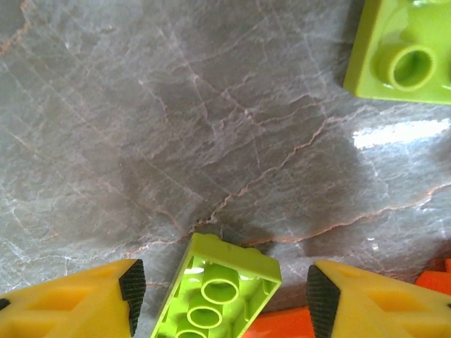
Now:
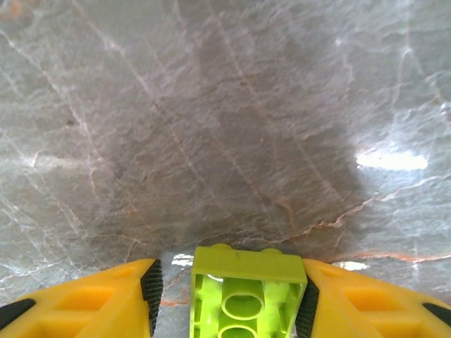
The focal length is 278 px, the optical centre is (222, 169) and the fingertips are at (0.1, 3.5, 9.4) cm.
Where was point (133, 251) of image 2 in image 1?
[68, 266]
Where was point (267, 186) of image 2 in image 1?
[143, 199]
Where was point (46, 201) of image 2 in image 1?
out of view
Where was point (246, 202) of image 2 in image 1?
[133, 214]
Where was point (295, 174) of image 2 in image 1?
[159, 186]
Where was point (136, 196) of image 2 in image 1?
[52, 223]
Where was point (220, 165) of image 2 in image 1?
[101, 189]
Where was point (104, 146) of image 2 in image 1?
[13, 190]
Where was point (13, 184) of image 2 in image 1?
out of view
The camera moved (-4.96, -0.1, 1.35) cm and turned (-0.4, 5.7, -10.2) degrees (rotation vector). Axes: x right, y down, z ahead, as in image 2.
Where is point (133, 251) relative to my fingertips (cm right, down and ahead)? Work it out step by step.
Same point in image 1: (68, 266)
Lens distortion: small
With the camera's turn undone = (68, 266) rotated by (0.4, -5.7, 10.2) degrees = (14, 237)
Disparity in x = 14 − 133 = -119 px
Pixels from centre = 14 − 222 = -208 px
Depth = (focal length × move right − pixels from centre × move ahead) ÷ disparity = (278 × (-4.96) − (-208) × 1.35) ÷ (-119) = (-1378.88 − (-280.8)) ÷ (-119) = -1098.08 ÷ (-119) = 9.2 cm
Right of the camera = (x − centre x) × depth ÷ focal length = (133 − 222) × 9.2 ÷ 278 = -2.9 cm
Down from the camera = (y − centre y) × depth ÷ focal length = (251 − 169) × 9.2 ÷ 278 = 2.7 cm
From the fingertips = (right, down, depth) − fingertips = (-2.9, 2.7, 9.2) − (0.1, 3.5, 9.4) = (-3.0, -0.8, -0.2) cm
Between the fingers? maybe
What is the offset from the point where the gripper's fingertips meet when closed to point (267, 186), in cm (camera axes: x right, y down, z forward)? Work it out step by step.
Same point in image 1: (143, 199)
Lens distortion: small
With the camera's turn undone = (143, 199) rotated by (0.4, -5.7, 10.2) degrees = (108, 181)
Disparity in x = 108 − 267 = -159 px
Pixels from centre = 108 − 222 = -114 px
Depth = (focal length × move right − pixels from centre × move ahead) ÷ disparity = (278 × (-4.96) − (-114) × 1.35) ÷ (-159) = (-1378.88 − (-153.9)) ÷ (-159) = -1224.98 ÷ (-159) = 7.7 cm
Right of the camera = (x − centre x) × depth ÷ focal length = (267 − 222) × 7.7 ÷ 278 = 1.2 cm
Down from the camera = (y − centre y) × depth ÷ focal length = (186 − 169) × 7.7 ÷ 278 = 0.5 cm
From the fingertips = (right, down, depth) − fingertips = (1.2, 0.5, 7.7) − (0.1, 3.5, 9.4) = (1.1, -3.0, -1.7) cm
Between the fingers? no
